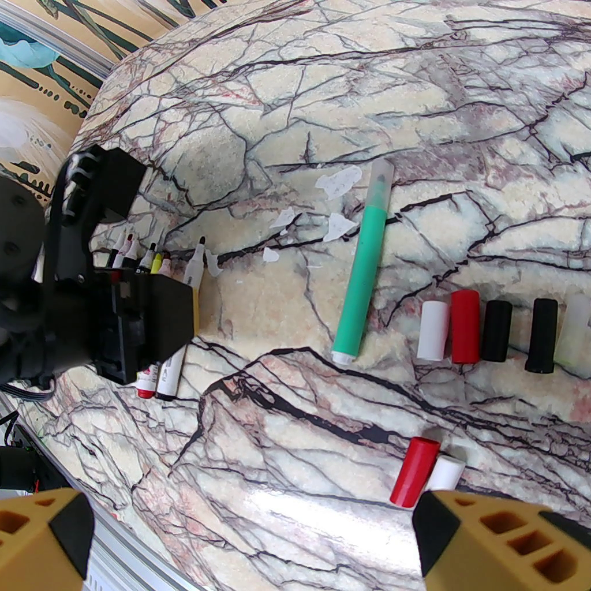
Relative to the white cap at (448, 473), is steering to the left a move toward or away from it? Format: JSON
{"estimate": "away from"}

To open up the sideways distance to the white cap at (448, 473), should the arm shift left or right as seen by the wrist camera? Format: JSON
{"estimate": "left"}

